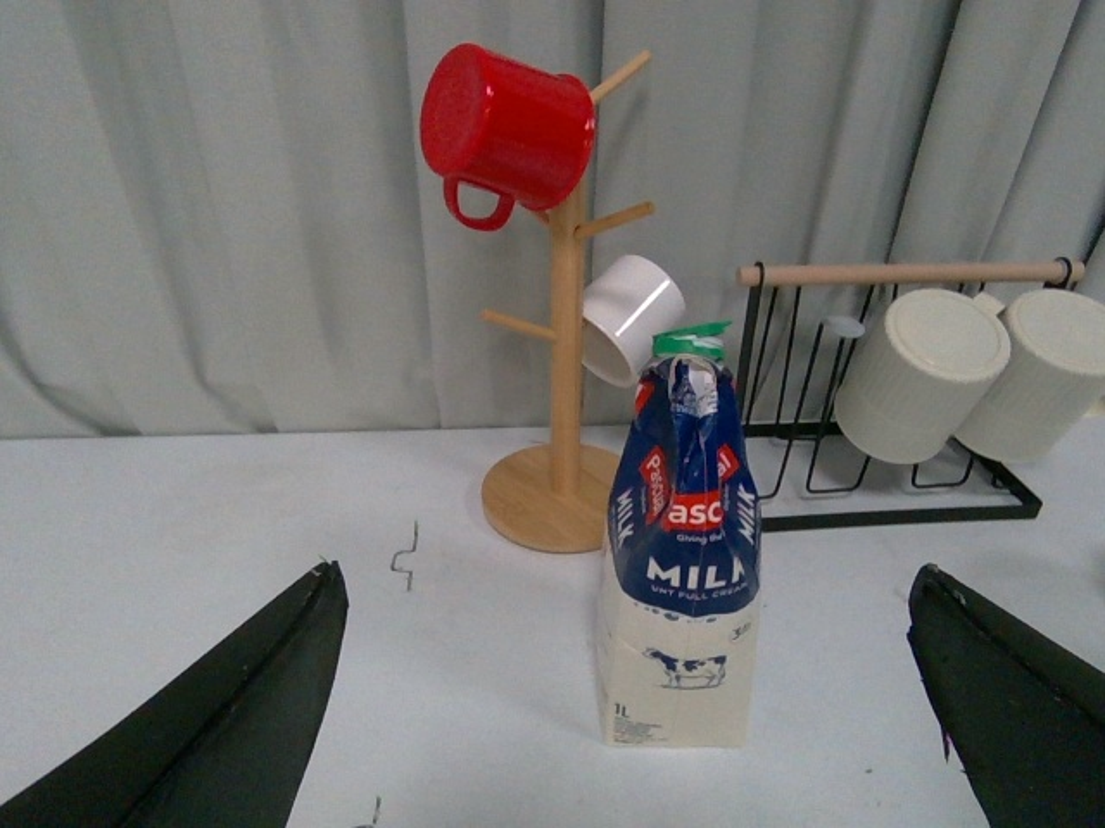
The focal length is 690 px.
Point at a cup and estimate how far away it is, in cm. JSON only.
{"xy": [508, 128], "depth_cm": 33.4}
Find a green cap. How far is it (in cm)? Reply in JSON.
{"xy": [700, 340], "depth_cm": 28.3}
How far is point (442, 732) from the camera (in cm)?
36.2
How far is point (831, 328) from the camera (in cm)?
42.3
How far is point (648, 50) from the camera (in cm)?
42.6
